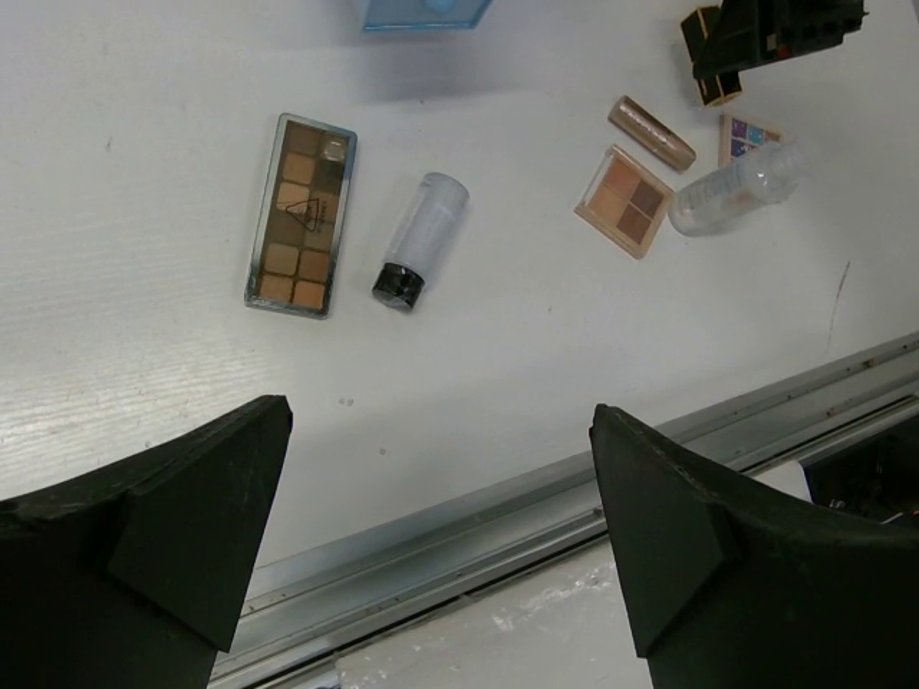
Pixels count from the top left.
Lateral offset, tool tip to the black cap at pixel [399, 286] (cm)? Around 3.3 centimeters to the left.
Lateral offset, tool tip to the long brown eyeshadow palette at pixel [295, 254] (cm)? Around 10.1 centimeters to the left.
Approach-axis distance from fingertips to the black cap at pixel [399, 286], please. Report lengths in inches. 6.9 inches or so.
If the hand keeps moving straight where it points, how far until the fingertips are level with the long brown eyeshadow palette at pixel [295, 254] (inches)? Close to 7.6 inches.
